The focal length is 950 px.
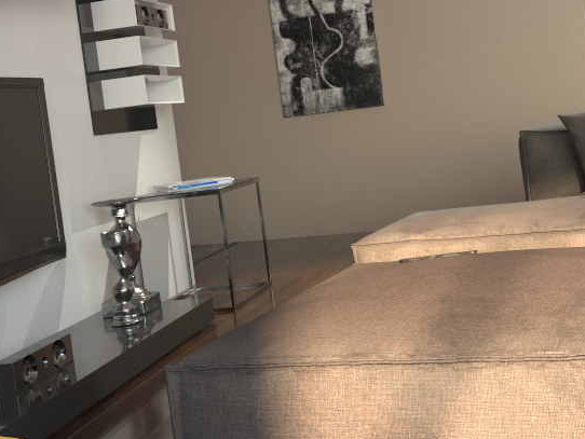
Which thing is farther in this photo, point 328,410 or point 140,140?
point 140,140

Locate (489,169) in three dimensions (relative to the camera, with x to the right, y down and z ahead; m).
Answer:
(1.30, -0.32, 6.17)

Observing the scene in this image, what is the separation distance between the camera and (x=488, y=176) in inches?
243

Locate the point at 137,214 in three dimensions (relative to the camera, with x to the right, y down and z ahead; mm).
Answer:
(-748, -31, 4718)

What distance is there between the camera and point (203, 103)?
6965 mm

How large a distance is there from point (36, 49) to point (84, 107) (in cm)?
43

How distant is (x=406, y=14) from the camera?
20.5 feet

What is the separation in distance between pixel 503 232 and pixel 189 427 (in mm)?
1510

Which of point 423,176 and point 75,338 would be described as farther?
point 423,176

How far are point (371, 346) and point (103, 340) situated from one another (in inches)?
79.8

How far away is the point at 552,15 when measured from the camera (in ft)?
19.2

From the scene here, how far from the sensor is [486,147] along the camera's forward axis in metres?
6.15

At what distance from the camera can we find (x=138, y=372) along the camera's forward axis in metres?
3.48

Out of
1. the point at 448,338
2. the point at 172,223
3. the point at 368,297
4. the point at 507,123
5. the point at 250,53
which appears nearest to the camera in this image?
the point at 448,338

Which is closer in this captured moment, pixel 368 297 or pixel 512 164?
pixel 368 297

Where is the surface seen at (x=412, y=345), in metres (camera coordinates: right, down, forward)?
(0.22, 0.23, 1.77)

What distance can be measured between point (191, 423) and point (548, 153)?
7.32ft

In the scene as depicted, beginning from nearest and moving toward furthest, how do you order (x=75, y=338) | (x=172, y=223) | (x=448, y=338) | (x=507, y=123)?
(x=448, y=338)
(x=75, y=338)
(x=172, y=223)
(x=507, y=123)

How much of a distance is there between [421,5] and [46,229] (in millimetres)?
3426

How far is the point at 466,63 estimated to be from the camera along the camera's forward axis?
6119 mm

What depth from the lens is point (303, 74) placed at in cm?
657

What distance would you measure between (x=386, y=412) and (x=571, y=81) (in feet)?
15.1

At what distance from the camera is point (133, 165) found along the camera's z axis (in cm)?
472
